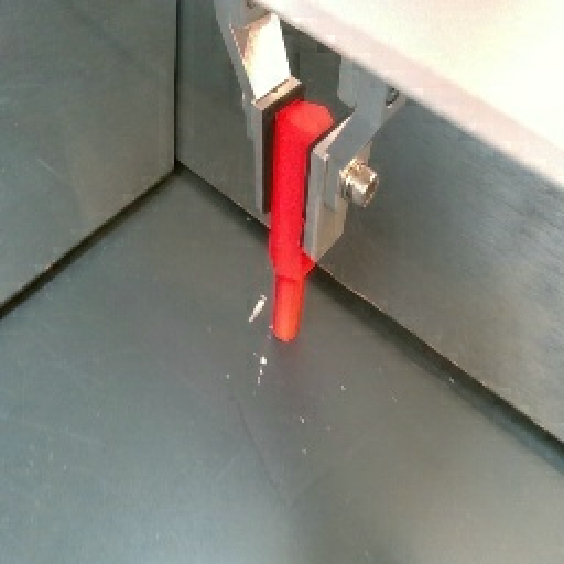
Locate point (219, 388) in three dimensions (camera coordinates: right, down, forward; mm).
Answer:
(-30, 41, 182)

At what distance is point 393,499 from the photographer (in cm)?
15.3

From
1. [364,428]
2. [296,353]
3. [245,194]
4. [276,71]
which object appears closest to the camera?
[276,71]

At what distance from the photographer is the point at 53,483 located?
0.519ft

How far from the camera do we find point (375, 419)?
172 mm

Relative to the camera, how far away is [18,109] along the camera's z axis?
0.701 feet

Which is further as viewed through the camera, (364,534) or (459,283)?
(459,283)

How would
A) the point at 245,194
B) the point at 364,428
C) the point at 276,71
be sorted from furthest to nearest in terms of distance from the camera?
the point at 245,194 > the point at 364,428 > the point at 276,71

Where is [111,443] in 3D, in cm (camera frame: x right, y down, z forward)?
(-8.0, 5.8, 16.7)

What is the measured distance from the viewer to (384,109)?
0.10m

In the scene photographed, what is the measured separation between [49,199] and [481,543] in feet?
0.90

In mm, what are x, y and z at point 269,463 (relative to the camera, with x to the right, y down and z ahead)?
(-3, 63, 162)

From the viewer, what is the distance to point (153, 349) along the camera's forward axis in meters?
0.20

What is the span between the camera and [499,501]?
0.499ft

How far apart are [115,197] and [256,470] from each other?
0.18 m

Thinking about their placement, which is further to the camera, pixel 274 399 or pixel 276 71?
pixel 274 399

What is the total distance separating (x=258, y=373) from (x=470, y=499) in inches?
4.25

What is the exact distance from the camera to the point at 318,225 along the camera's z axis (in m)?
0.13

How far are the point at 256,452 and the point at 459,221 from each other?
0.14 metres

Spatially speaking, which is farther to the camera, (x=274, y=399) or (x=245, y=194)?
(x=245, y=194)

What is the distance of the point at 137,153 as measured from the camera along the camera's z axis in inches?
10.11

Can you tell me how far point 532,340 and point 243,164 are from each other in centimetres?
18.6

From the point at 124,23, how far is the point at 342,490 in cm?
27.6
